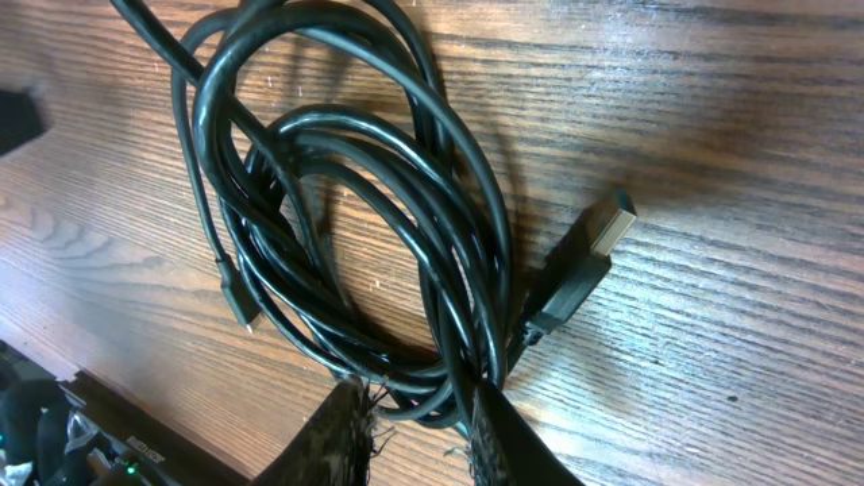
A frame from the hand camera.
* **longest extent of the black plug at (577, 267):** 0.041 m
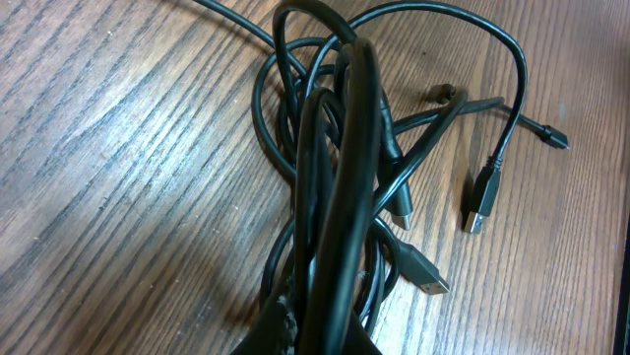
* **longest extent of the plug at (488, 177):** 0.046 m
